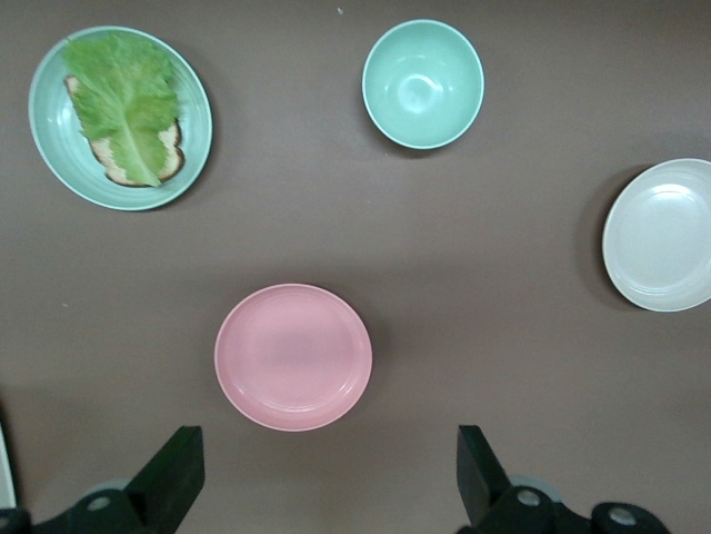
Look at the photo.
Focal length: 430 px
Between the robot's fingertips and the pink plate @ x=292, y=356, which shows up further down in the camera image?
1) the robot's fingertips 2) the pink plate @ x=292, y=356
1
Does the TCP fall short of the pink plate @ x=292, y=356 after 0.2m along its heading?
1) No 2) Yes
2
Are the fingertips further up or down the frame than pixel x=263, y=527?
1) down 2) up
2
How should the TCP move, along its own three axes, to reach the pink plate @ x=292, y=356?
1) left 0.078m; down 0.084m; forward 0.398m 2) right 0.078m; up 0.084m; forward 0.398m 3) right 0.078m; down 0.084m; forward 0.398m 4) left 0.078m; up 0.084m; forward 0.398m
1
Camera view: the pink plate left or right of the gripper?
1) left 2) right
1
